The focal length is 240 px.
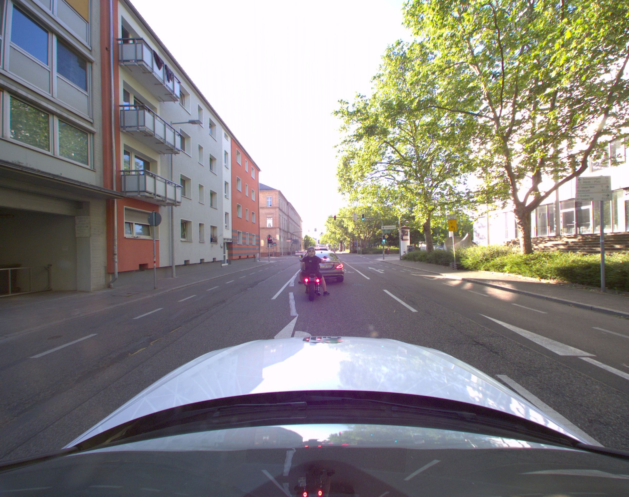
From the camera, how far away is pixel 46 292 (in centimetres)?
857

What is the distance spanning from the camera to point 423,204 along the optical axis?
733 inches

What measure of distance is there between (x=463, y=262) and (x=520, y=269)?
3918 mm

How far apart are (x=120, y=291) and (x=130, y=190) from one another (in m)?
4.22

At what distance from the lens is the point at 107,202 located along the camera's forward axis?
9.48 m

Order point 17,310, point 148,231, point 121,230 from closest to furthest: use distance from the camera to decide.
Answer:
point 17,310 < point 121,230 < point 148,231

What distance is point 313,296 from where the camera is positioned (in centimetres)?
682

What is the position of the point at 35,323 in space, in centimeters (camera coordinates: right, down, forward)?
(-650, 173, 540)

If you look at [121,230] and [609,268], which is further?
[121,230]

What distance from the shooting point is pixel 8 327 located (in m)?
5.15

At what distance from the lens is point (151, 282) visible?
11.4 meters

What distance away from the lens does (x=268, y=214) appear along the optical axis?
48.8 metres

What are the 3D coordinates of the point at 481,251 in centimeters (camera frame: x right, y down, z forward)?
(909, 25, 1320)

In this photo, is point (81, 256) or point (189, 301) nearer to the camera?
point (189, 301)

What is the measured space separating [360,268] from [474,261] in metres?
7.24

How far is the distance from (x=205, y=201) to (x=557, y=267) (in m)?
19.6

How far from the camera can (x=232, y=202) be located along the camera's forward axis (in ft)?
73.6

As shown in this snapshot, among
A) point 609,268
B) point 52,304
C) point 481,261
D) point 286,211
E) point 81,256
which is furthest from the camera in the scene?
point 286,211

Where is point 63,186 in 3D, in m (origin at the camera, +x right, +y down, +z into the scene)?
(-8.00, -1.86, 7.38)

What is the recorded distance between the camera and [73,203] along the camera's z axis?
879 centimetres

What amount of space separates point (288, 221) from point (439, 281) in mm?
52700

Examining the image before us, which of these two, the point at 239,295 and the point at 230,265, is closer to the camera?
the point at 239,295

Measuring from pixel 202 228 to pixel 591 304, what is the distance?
62.7 ft
